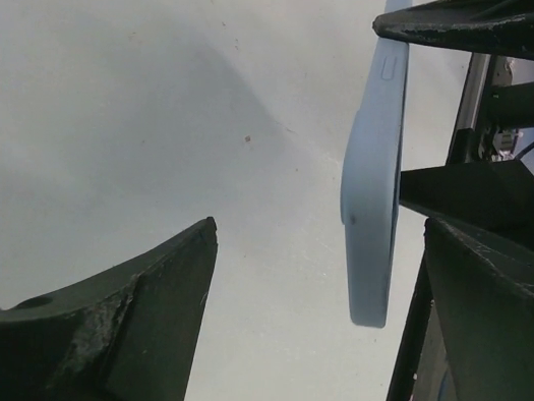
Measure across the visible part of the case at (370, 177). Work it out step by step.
Actual size ≈ 10.5 cm
Edge pixels: (360, 323), (380, 39)
Size in pixels = √((380 - 360)² + (323 - 39)²) = 285 px
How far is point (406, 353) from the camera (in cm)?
40.0
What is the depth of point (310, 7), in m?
0.303
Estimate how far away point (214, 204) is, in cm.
23.6
